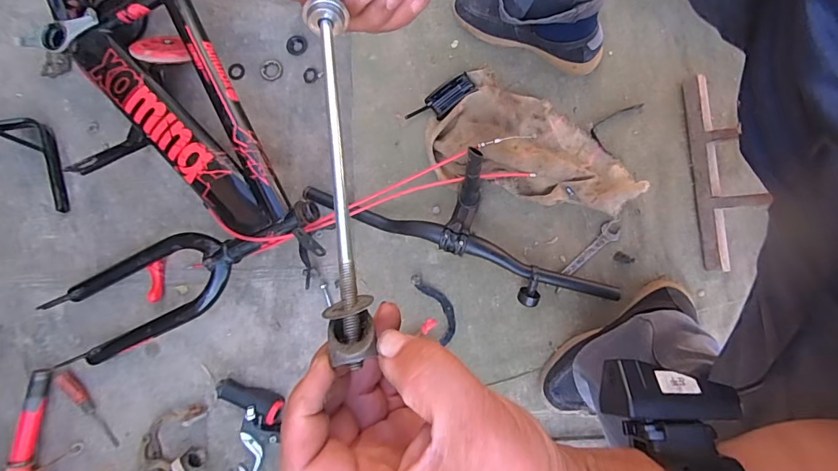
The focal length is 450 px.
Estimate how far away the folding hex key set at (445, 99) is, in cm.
76.9
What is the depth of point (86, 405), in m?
0.690
